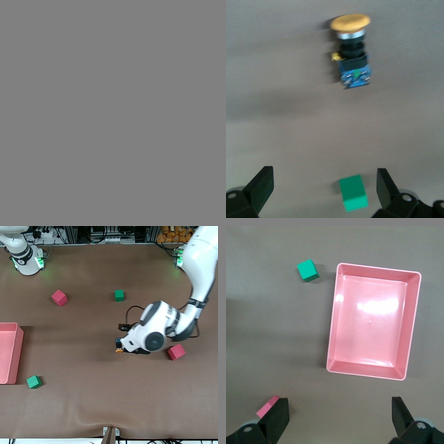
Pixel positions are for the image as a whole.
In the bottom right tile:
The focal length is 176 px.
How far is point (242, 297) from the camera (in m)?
0.61
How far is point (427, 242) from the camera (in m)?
0.57
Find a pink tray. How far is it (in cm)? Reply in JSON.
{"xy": [411, 323], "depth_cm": 52.1}
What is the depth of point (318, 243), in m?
0.58
